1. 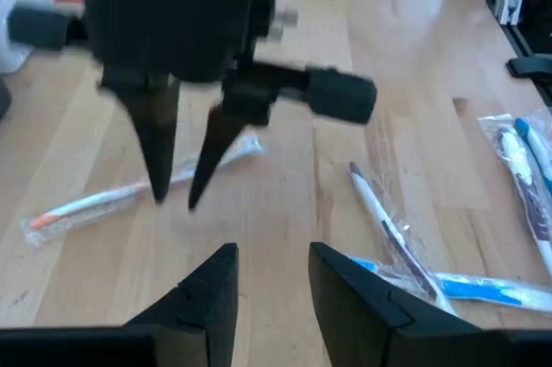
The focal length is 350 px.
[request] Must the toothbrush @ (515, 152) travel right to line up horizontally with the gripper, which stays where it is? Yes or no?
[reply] No.
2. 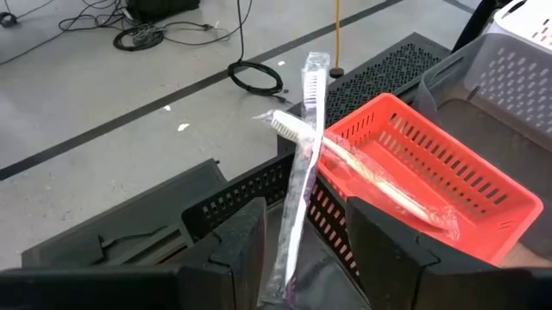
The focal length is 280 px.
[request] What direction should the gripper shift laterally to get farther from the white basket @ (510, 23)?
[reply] Left.
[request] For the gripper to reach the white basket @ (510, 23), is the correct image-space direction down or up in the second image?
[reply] Up.
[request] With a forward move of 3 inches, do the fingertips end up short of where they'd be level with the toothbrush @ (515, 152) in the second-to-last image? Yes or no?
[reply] Yes.
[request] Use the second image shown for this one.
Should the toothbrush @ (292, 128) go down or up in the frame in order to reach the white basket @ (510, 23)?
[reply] Up.
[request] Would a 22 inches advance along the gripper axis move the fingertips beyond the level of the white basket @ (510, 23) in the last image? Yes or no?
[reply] Yes.
